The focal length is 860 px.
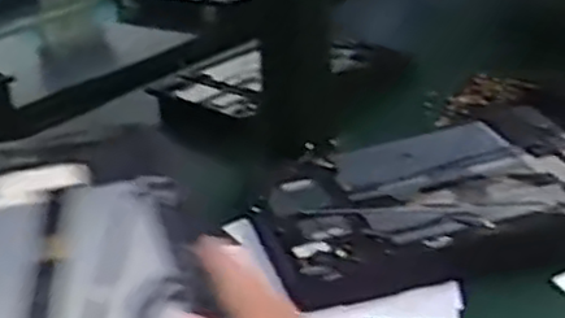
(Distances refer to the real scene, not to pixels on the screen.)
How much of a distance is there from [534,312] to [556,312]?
1.3 centimetres

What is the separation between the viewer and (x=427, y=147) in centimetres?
67.6

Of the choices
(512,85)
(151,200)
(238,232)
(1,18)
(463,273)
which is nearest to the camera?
(151,200)

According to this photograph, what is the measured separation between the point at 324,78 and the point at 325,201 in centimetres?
29.4

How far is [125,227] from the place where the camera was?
1.100 feet

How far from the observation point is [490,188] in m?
0.621

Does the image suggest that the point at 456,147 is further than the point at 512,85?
No

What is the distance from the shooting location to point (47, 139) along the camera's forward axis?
0.933m

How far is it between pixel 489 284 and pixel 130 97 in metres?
0.468

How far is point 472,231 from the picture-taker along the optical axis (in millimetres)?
574

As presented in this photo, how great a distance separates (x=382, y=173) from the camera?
0.645 meters

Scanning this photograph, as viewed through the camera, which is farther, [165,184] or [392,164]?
[392,164]

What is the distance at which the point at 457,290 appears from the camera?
0.555 m

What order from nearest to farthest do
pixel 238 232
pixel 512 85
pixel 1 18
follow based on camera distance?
pixel 238 232 → pixel 512 85 → pixel 1 18

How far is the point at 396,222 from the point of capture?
0.588 m

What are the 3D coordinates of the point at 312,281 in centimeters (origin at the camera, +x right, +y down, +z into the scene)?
(1.8, 7.6, 54.1)

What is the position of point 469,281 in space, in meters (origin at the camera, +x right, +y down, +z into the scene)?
(0.116, 0.077, 0.561)

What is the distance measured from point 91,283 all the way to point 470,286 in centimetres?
31.2

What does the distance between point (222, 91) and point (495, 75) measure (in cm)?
26.7

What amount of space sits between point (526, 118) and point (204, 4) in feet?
2.114

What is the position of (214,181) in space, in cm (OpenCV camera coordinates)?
(-6.7, 2.2, 85.5)

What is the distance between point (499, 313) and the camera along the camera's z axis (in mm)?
543

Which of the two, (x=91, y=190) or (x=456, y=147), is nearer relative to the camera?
(x=91, y=190)
